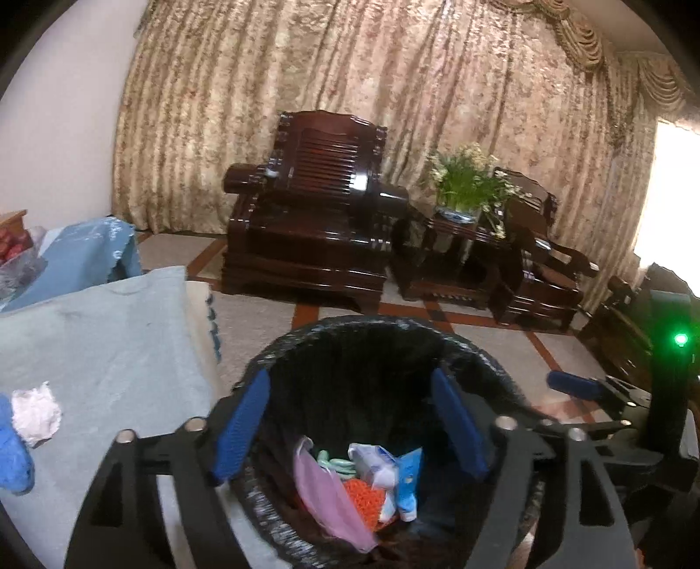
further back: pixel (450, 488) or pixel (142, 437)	Pixel (450, 488)
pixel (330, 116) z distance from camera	1.46 metres
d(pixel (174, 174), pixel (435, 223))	1.93 metres
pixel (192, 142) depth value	1.51 metres
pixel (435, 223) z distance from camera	1.34 metres
